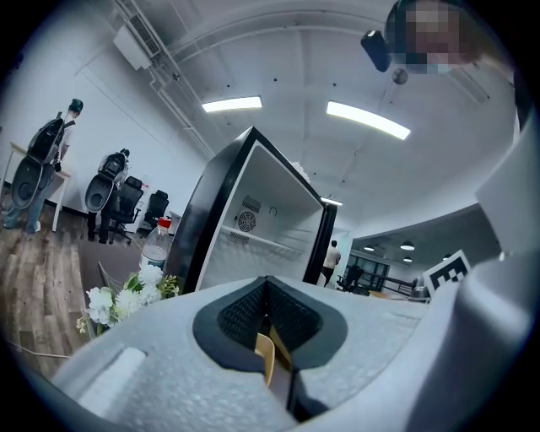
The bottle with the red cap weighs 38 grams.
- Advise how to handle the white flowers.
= Gently, by the stems, without crushing the petals.
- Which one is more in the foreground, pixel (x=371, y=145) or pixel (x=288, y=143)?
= pixel (x=371, y=145)
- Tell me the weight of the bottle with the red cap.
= The bottle with the red cap weighs 38 grams.
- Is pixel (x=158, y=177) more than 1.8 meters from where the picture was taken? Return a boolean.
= True
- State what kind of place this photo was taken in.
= It was taken indoors, in a large white-walled room like an office or workshop.
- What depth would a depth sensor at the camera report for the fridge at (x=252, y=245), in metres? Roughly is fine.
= 0.5
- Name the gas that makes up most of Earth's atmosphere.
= Nitrogen.
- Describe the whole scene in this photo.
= A wide-angle view from a gripper shows its dark jaws in front of an open black and white mini fridge, with white flowers and a red-capped bottle to the left. Behind them is a large white room with bright ceiling lights and office chairs. A few people stand in the background, two of them wearing large dark packs on their backs.
